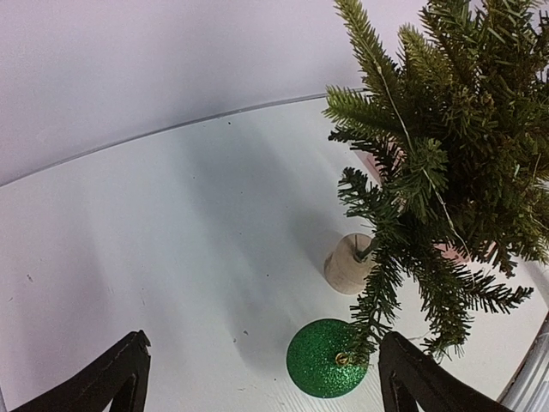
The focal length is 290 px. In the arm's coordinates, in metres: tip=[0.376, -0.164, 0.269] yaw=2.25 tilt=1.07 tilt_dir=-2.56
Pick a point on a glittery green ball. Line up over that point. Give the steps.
Glittery green ball: pixel (327, 358)
Where the gripper would land: (226, 372)
Error right in the image ~ 0.071 m
Error up in the image ~ 0.007 m
Image right, in the arm's axes = (cos(yaw), sin(yaw)) = (cos(2.25), sin(2.25)) = (-0.628, 0.778)
Image up, in the arm's axes = (-sin(yaw), cos(yaw)) = (-0.778, -0.628)
Move = error right * image right + error up * image up = 0.071 * (-0.628, 0.778) + 0.007 * (-0.778, -0.628) = (-0.050, 0.051) m
Goal = tip + move = (0.376, -0.164) + (-0.050, 0.051) = (0.326, -0.113) m
Length of the move = sqrt((-0.050)**2 + 0.051**2) = 0.071 m
Lined up before the move (within 0.02 m)? 0.071 >= 0.02, so no
